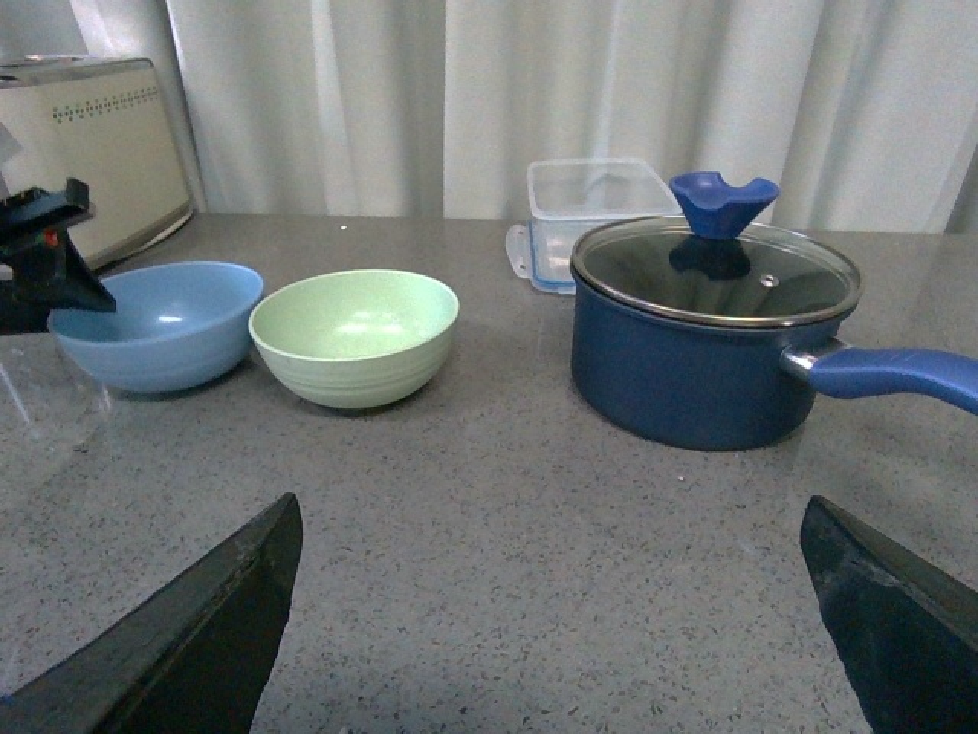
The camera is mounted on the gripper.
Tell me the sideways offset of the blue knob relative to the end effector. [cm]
right: 11.8
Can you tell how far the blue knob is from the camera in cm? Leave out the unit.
33.6
